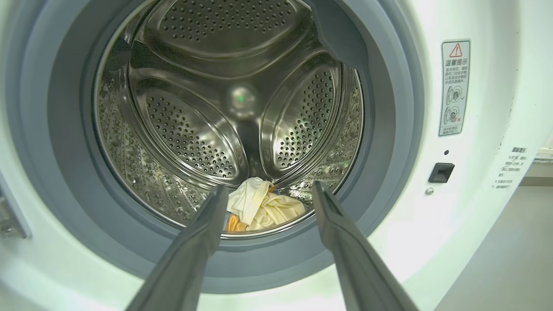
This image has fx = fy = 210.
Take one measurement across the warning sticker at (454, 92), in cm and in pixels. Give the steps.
Real size ≈ 8.1 cm
Endpoints: (453, 134), (456, 41)
Apparent size = √((456 − 453)² + (134 − 41)²) = 93 px
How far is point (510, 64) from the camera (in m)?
0.157
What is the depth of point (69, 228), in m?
0.177
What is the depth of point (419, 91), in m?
0.170
